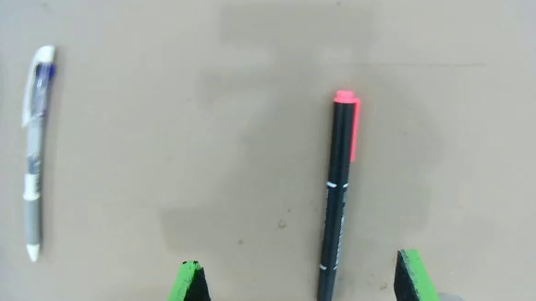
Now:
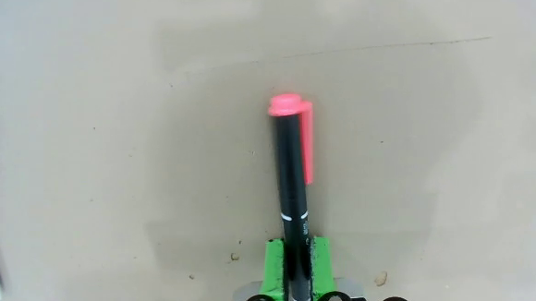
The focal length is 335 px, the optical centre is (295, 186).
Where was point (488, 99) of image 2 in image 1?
[478, 108]
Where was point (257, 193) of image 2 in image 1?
[309, 167]
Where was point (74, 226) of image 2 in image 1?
[144, 187]
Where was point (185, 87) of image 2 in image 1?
[267, 79]
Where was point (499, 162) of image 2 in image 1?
[489, 159]
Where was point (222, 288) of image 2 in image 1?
[266, 254]
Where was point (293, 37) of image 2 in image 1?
[346, 53]
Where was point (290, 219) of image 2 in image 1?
[335, 186]
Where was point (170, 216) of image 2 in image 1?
[236, 182]
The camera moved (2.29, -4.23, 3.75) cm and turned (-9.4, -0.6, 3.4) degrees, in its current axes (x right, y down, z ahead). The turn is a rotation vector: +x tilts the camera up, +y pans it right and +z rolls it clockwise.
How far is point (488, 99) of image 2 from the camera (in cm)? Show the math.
Same point in image 1: (478, 108)
Lens distortion: too large to triangulate
Depth by eye ≈ 12.3 cm
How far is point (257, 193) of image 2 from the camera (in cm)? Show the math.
Same point in image 1: (309, 167)
Lens distortion: small
Without the rotation = (309, 167) rotated by (9.4, 0.6, -3.4) degrees = (310, 110)
Parallax in y = 110 − 193 = -83 px
Pixels from centre = 110 − 186 = -76 px
Depth = (focal length × move down − pixels from centre × move ahead) / parallax = (335 × (-4.23) − (-76) × 3.75) / (-83) = (-1417.05 − (-285)) / (-83) = -1132.05 / (-83) = 13.6 cm
